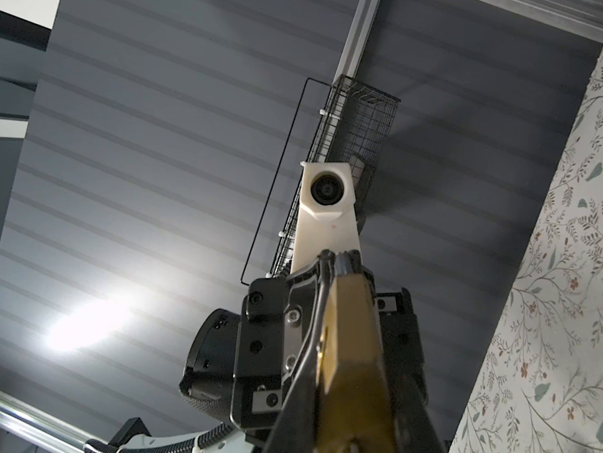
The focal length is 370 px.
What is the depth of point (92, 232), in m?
0.718
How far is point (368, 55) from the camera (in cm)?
65.3
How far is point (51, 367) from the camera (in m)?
0.743
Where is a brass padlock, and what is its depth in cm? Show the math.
Pixel: (351, 355)
Edge pixels: (318, 398), (390, 398)
Size in pixels = 390 - 318 = 72 px
Real size: about 1.4 cm
Distance from the camera = focal length * real size / size in pixels = 370 * 1.4 / 72 = 7.2 cm
